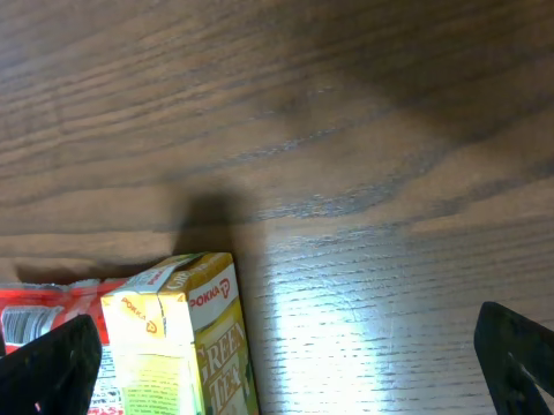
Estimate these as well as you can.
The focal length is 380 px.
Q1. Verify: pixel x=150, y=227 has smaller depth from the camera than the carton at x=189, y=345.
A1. No.

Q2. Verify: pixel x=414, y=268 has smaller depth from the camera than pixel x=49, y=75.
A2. Yes.

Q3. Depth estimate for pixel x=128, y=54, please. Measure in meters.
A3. 0.190

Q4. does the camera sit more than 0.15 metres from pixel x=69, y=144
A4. Yes.

